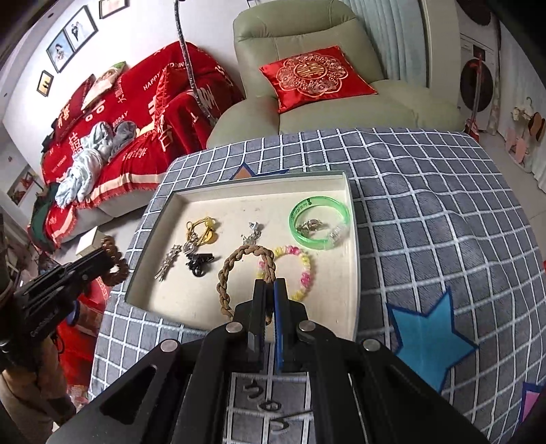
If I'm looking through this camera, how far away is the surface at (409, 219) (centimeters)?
approximately 22.6 cm
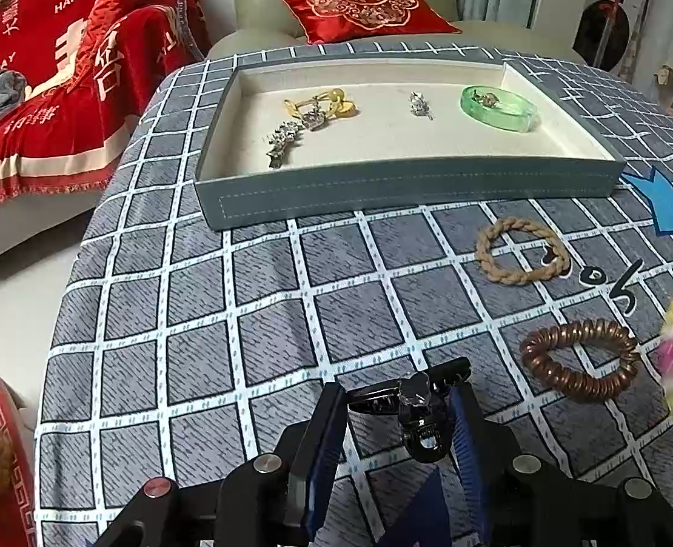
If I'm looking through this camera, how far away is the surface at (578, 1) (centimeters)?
approximately 92.5 cm
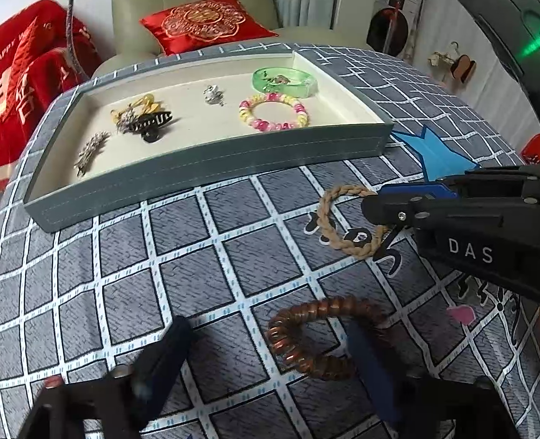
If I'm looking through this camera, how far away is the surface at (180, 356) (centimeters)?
approximately 8.7 cm
